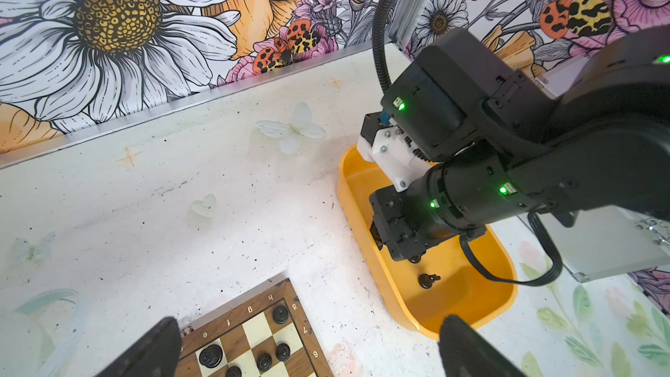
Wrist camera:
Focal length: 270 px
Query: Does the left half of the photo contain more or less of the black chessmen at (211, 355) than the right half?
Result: more
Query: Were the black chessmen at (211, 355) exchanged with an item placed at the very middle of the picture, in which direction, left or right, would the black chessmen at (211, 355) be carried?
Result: right
